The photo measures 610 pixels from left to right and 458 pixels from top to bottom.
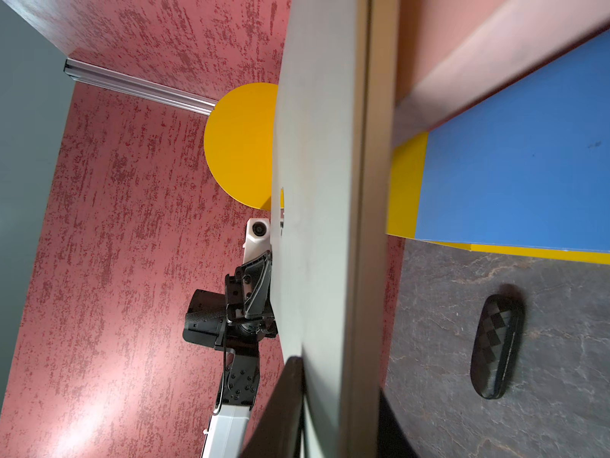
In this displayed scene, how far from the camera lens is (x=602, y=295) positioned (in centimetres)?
30.1

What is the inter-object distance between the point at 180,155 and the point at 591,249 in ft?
2.682

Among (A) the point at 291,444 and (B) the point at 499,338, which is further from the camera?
(B) the point at 499,338

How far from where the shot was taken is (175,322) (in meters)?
0.723

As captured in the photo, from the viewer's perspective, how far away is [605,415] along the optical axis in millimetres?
285

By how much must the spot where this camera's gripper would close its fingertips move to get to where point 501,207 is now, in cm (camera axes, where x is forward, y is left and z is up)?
(21.0, -24.2, 7.5)

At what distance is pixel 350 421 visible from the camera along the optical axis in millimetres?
53

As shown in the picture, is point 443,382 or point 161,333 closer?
point 443,382

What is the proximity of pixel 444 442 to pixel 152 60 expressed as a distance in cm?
97.8

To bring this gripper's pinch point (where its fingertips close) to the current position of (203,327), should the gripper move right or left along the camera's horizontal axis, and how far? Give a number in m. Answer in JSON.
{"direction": "left", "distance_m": 0.159}

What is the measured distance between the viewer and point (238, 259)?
75.2 cm

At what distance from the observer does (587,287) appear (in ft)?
1.040

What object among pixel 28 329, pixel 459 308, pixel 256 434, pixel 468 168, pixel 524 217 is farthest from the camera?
pixel 28 329

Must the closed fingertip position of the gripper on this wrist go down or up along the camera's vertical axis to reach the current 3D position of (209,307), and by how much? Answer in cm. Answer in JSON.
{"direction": "down", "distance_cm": 6.0}

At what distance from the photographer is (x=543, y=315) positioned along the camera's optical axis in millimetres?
365

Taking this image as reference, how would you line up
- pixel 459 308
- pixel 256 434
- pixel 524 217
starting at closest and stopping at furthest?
1. pixel 256 434
2. pixel 524 217
3. pixel 459 308

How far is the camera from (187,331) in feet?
1.317

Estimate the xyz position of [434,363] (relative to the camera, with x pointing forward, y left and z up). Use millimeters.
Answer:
(572, -300, -288)

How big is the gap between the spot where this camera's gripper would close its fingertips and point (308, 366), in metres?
0.020

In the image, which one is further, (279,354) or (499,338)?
(279,354)

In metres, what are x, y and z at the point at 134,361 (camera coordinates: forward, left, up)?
(0.706, 0.440, -0.319)

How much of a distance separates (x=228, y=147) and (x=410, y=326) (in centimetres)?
60.8

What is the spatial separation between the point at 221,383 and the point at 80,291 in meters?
0.527

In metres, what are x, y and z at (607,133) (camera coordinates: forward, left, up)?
(0.211, -0.277, 0.081)

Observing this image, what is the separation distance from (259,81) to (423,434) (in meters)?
0.831

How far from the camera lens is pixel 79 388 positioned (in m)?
0.686

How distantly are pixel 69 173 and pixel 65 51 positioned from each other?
263 mm
